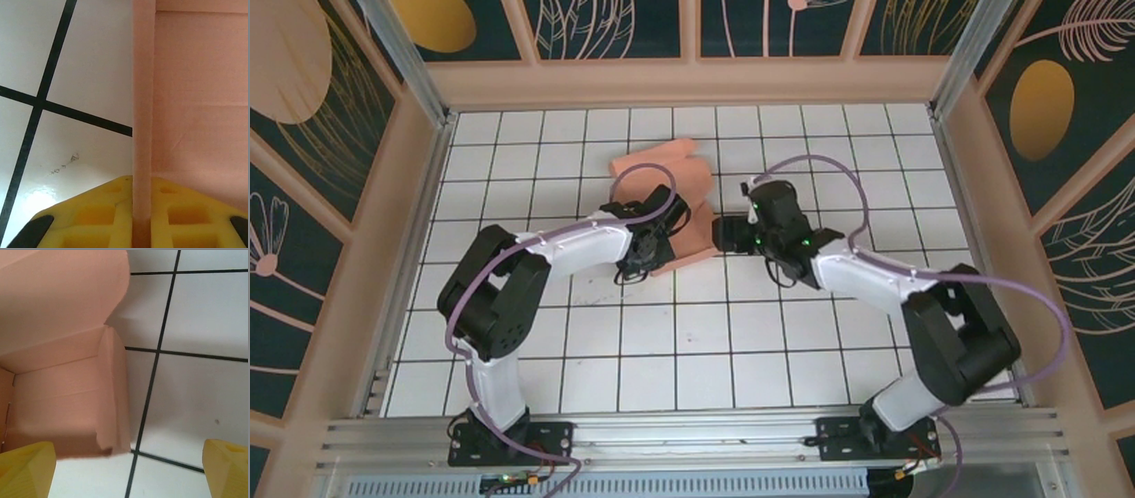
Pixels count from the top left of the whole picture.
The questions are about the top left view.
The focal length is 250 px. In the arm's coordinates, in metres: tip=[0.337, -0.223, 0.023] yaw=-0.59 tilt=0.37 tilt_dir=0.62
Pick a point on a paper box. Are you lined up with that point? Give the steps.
Paper box: at (239, 103)
Going straight down, the gripper lands at: (135, 172)
Offset right in the picture ≈ 0.045 m
Offset up in the picture ≈ 0.030 m
Picture right, in the arm's axes = (cos(yaw), sin(yaw)) = (cos(-0.59), sin(-0.59)) = (0.831, -0.556)
Picture up, in the arm's axes = (-sin(yaw), cos(yaw)) = (0.556, 0.831)
Move = offset right × picture right + offset up × picture up = 0.045 × (0.831, -0.556) + 0.030 × (0.556, 0.831) = (0.054, 0.000) m
Target = tip + move = (0.337, -0.223) + (0.054, 0.000) = (0.391, -0.223) m
Distance to move = √(0.054² + 0.000²) = 0.054 m
Lined up (within 0.02 m)? 0.054 ≥ 0.02, so no
